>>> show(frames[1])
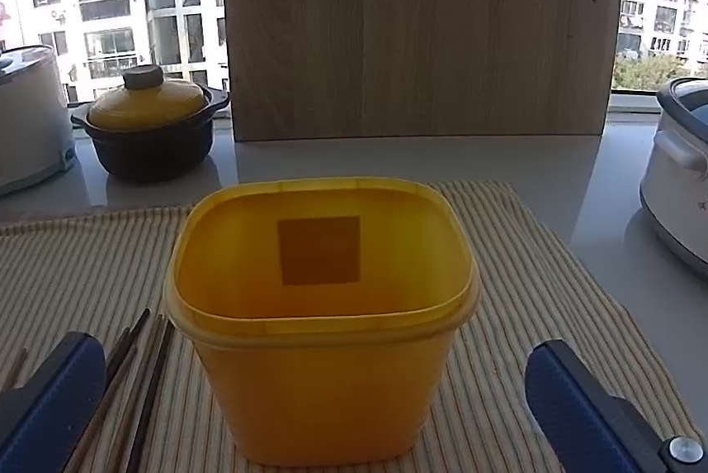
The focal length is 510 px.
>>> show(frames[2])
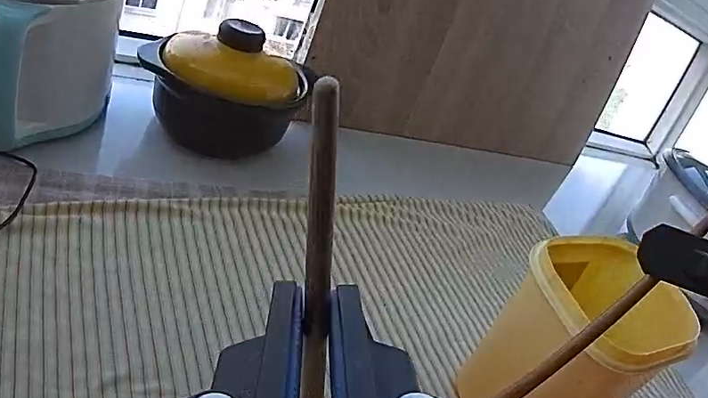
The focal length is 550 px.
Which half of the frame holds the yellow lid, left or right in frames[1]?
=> Left
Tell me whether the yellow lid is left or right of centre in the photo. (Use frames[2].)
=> Left
